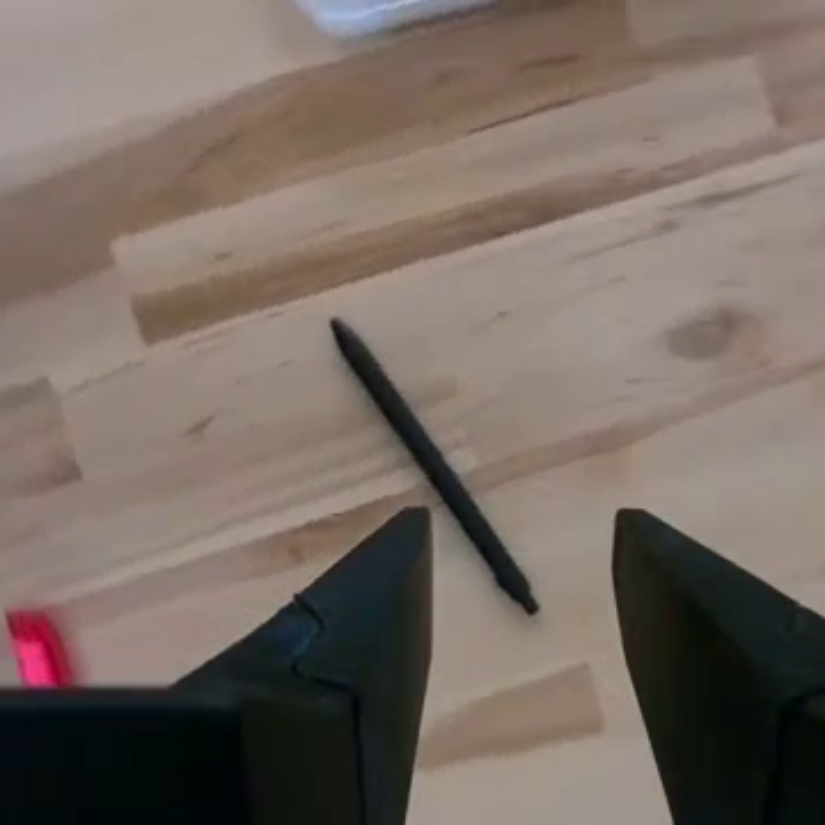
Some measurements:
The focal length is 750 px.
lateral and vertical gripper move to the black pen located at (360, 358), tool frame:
2.1 inches to the left, 1.0 inches down
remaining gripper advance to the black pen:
7.8 inches
